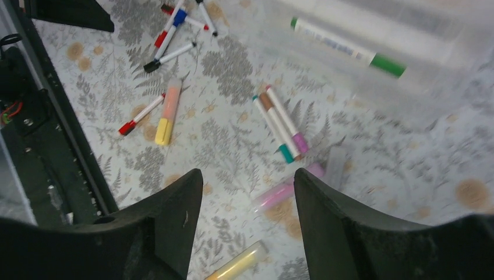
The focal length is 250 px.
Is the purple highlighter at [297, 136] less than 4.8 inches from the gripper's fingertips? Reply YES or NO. NO
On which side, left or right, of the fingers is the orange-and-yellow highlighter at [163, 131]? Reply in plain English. Left, as far as I can tell.
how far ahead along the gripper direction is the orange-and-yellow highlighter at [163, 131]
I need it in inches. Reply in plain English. About 8.0 inches.
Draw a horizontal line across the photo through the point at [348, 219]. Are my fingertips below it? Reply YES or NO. NO.
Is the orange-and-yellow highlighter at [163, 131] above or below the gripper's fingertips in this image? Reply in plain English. The orange-and-yellow highlighter at [163, 131] appears above the gripper's fingertips in the image.
